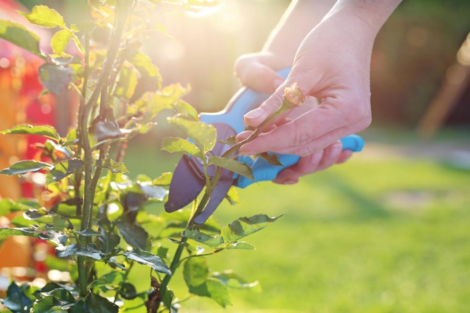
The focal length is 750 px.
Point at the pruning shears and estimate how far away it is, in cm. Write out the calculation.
Location: (228, 178)
Endpoints: (165, 204), (356, 135)
Apparent size = √((356 − 165)² + (204 − 135)²) = 203 px
Physical size ≈ 19.5 cm
Depth = focal length × physical size ÷ apparent size = 750 × 19.5 ÷ 203 = 72.0 cm
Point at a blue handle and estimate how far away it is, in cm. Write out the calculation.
Location: (287, 161)
Endpoints: (238, 177), (363, 140)
Apparent size = √((363 − 238)² + (177 − 140)²) = 130 px
Physical size ≈ 13.1 cm
Depth = focal length × physical size ÷ apparent size = 750 × 13.1 ÷ 130 = 75.6 cm
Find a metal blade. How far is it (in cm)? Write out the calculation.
Location: (183, 186)
Endpoints: (174, 211), (190, 161)
Apparent size = √((190 − 174)² + (211 − 161)²) = 52 px
Physical size ≈ 4.5 cm
Depth = focal length × physical size ÷ apparent size = 750 × 4.5 ÷ 52 = 64.9 cm
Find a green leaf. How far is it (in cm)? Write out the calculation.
Location: (245, 227)
Endpoints: (221, 236), (282, 215)
Apparent size = √((282 − 221)² + (236 − 215)²) = 65 px
Physical size ≈ 4.9 cm
Depth = focal length × physical size ÷ apparent size = 750 × 4.9 ÷ 65 = 56.5 cm
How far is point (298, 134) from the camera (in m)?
0.638
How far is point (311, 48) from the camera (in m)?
0.652
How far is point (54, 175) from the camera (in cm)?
56.9
